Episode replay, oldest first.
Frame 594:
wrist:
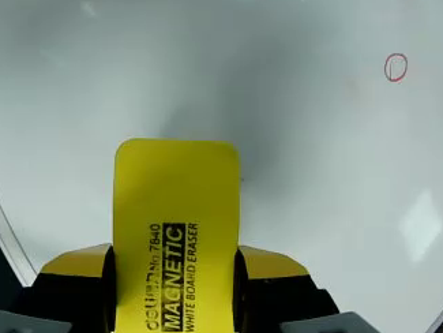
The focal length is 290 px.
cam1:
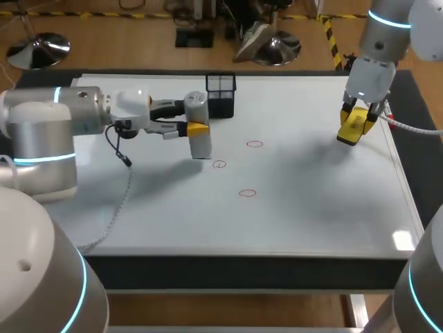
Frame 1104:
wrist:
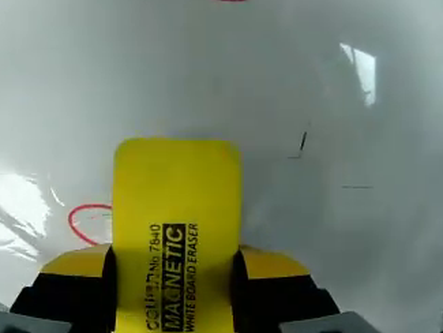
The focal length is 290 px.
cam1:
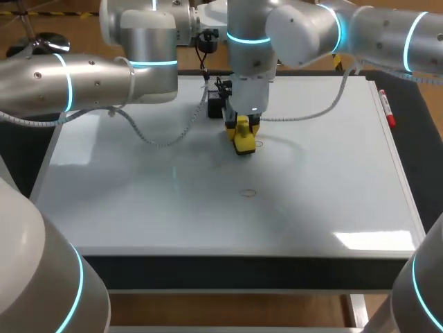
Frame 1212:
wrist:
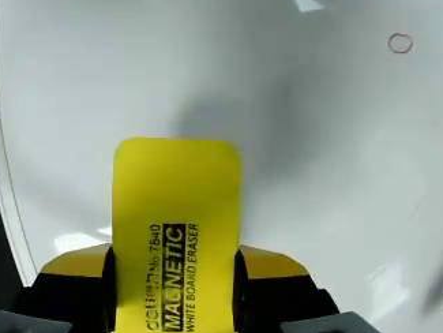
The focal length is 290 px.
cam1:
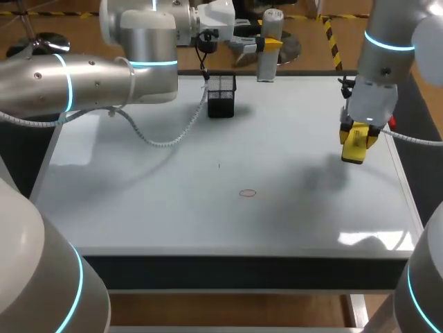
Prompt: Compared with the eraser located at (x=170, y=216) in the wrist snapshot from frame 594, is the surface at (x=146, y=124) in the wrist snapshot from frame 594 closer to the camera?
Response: No.

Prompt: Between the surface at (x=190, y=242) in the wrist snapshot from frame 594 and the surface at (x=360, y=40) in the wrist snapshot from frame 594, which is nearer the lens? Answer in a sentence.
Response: That would be the surface at (x=190, y=242) in the wrist snapshot from frame 594.

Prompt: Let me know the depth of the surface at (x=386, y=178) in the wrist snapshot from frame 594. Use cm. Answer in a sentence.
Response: I'd estimate 21.2 centimeters.

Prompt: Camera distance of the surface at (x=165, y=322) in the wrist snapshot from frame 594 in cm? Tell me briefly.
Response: Estimated at 9.3 centimeters.

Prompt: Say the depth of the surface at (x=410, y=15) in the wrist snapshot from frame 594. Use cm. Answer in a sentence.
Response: I'd estimate 23.6 centimeters.

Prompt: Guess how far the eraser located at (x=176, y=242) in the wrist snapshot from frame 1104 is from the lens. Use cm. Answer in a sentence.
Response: It's roughly 9.4 centimeters from the lens.

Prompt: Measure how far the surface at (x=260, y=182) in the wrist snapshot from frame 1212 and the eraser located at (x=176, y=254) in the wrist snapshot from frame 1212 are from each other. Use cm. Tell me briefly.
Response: Best guess: 12.1 centimeters.

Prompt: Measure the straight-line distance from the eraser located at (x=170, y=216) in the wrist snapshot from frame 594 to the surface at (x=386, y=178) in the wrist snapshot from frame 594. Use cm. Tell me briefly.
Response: Estimated: 19.2 centimeters.

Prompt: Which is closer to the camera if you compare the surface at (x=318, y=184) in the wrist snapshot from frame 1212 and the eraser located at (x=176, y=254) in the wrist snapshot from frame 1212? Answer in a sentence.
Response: The eraser located at (x=176, y=254) in the wrist snapshot from frame 1212 is nearer.

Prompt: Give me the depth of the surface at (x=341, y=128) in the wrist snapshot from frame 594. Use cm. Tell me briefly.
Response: 20.8 centimeters, roughly.

